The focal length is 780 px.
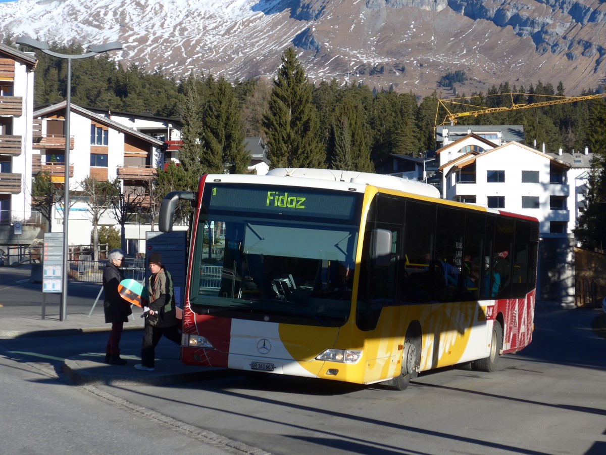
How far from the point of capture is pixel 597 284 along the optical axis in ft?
130

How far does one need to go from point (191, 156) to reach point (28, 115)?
14958 mm

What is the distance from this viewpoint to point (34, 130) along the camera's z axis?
59469mm

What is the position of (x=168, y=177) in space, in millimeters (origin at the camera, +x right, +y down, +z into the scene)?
(-10025, -3719, 58594)

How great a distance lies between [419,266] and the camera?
11.1 metres

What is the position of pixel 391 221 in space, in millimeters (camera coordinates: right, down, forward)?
(1160, -76, 10320)

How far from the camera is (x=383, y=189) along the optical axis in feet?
33.5

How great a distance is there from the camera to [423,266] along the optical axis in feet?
36.8

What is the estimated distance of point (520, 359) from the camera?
55.1 feet

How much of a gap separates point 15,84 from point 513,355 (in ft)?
168

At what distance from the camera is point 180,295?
645 inches

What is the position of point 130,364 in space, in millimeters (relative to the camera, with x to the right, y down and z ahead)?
(-2553, 2030, 11602)

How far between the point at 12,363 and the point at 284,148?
55450mm

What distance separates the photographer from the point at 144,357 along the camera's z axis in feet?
35.7

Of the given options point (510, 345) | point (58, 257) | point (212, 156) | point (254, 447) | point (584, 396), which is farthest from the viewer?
point (212, 156)

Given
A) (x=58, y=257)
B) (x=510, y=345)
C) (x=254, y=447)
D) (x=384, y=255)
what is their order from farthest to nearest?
1. (x=58, y=257)
2. (x=510, y=345)
3. (x=384, y=255)
4. (x=254, y=447)

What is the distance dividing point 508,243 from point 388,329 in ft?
18.3

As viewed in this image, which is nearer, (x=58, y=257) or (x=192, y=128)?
(x=58, y=257)

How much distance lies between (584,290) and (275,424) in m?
34.1

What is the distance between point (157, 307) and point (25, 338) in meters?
7.09

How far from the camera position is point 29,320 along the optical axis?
19.5 metres

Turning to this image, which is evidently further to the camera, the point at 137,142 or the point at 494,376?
the point at 137,142

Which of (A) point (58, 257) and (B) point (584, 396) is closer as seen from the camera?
(B) point (584, 396)
